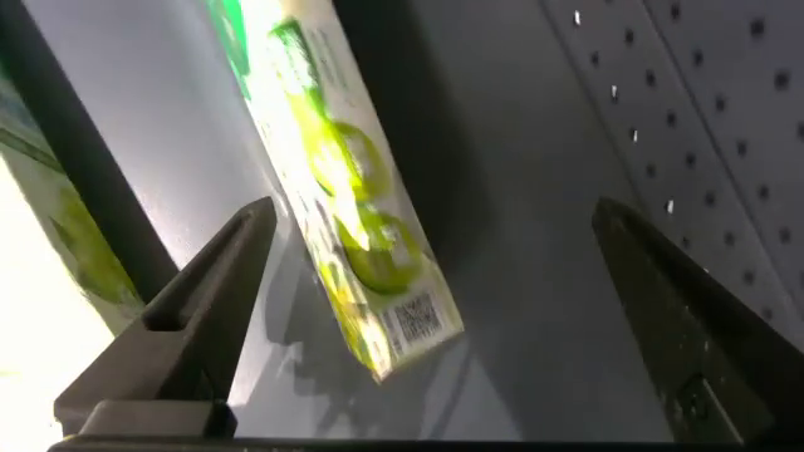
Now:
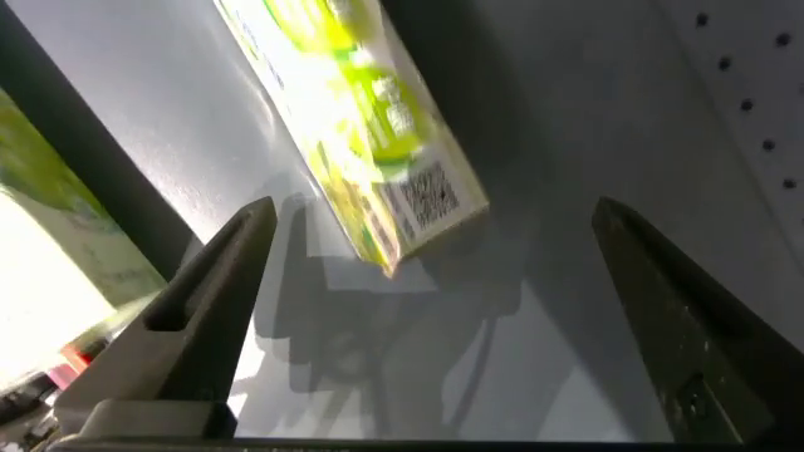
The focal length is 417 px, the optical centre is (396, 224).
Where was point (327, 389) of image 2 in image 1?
out of view
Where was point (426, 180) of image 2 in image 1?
[415, 305]
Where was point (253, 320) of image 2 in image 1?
[253, 398]
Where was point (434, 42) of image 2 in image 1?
[431, 170]
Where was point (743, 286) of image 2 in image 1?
hidden
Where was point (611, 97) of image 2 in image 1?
[573, 224]
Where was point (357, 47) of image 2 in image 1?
[373, 198]
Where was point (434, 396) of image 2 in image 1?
out of view
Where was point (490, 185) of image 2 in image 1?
[467, 292]
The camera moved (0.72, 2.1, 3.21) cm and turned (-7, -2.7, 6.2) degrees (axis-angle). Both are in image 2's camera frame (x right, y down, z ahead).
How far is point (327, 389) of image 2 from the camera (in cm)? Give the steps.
Match in image 1: out of view, so can't triangulate
Estimated depth ≈ 15.2 cm
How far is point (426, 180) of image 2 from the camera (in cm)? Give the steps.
Match in image 1: (415, 305)
Lens distortion: small
With the camera's turn undone = (415, 305) rotated by (7, 2.7, -6.2) degrees = (440, 250)
Disparity in y = 250 − 180 = 70 px
Pixels from centre = 250 − 224 = 26 px
Depth = (focal length × move down − pixels from centre × move ahead) ÷ disparity = (417 × 2.1 − 26 × 3.21) ÷ 70 = (875.7 − 83.46) ÷ 70 = 792.24 ÷ 70 = 11.3 cm
